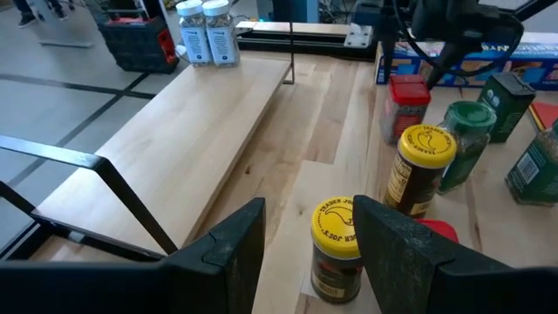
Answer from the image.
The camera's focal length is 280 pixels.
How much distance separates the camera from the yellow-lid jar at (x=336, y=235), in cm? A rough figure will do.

Around 20 cm

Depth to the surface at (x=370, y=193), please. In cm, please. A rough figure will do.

Around 36 cm

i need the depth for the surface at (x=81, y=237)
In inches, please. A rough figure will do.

Around 14 in

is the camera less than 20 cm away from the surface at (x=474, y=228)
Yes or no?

No

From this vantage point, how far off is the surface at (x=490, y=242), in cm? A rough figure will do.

Around 30 cm

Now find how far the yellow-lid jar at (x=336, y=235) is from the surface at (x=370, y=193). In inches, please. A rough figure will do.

Around 7 in

